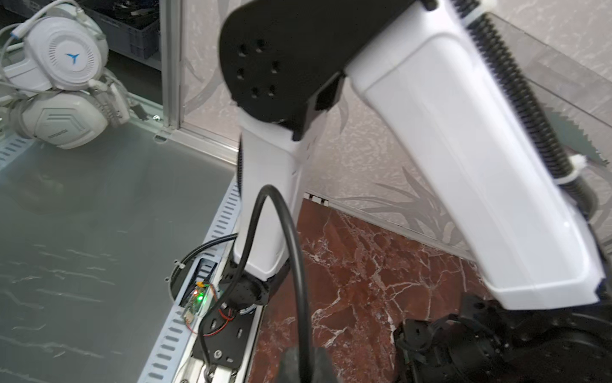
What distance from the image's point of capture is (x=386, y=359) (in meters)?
0.49

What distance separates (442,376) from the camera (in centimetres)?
27.6

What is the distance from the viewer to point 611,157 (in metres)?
0.56

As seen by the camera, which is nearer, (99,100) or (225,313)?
(225,313)

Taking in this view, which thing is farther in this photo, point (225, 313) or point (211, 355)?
point (225, 313)

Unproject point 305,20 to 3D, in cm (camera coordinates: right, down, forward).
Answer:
(0.0, -8.0, 14.5)

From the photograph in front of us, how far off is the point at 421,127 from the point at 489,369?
0.20 metres

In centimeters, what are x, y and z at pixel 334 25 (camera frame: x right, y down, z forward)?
(1.4, -7.5, 14.1)

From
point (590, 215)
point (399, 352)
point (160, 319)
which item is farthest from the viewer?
point (160, 319)

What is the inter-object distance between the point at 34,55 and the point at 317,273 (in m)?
0.55

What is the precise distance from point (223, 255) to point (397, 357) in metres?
0.30

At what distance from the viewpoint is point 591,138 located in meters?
0.54

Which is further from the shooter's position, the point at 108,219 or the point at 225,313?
the point at 108,219

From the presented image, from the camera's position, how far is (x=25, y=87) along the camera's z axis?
1.383ft

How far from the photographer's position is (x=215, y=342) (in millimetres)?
406

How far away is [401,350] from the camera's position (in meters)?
0.33

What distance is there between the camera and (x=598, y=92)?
1.587ft

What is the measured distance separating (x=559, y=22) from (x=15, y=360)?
0.83 m

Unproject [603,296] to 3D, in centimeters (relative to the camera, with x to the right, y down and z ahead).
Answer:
(16.2, 5.3, 16.0)

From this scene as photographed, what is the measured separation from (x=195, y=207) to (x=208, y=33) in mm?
297

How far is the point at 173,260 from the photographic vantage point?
1.516 feet

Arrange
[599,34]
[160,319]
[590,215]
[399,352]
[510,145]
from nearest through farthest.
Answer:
1. [510,145]
2. [590,215]
3. [399,352]
4. [160,319]
5. [599,34]

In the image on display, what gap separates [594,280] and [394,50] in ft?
0.52
